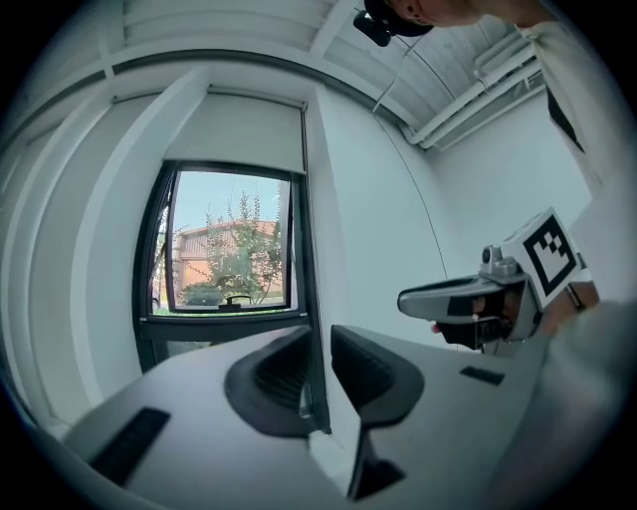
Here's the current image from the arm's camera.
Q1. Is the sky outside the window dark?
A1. No, it's light.

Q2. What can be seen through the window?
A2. A leafy tree, an orange-toned building and pale sky.

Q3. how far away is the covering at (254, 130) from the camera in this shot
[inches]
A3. It's roughly 26.5 inches from the lens.

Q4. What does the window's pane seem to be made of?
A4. Clear glass.

